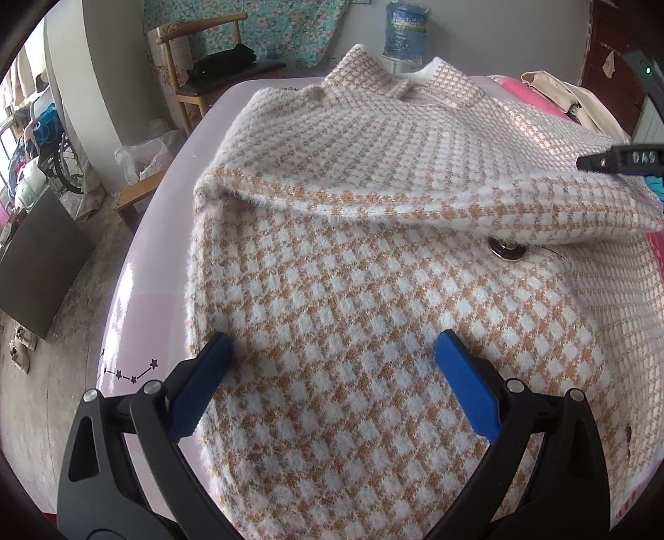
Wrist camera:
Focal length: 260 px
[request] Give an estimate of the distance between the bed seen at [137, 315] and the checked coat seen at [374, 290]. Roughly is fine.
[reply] approximately 0.13 meters
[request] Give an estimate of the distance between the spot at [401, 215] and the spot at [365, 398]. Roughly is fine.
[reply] approximately 0.08 meters
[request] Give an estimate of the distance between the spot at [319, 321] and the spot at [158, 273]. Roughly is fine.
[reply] approximately 0.10 meters
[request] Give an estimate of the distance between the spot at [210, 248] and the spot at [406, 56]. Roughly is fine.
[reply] approximately 1.56 meters
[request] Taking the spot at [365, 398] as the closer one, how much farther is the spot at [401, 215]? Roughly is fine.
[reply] approximately 0.03 meters
